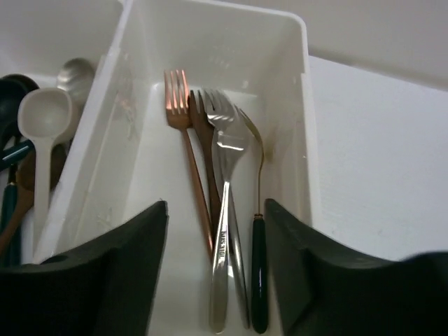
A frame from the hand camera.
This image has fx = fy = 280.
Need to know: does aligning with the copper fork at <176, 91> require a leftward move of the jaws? Yes.
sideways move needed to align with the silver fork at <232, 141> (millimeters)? 13 mm to the right.
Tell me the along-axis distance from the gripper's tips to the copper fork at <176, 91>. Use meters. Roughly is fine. 0.16 m.
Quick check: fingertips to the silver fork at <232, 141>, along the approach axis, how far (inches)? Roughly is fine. 4 in.
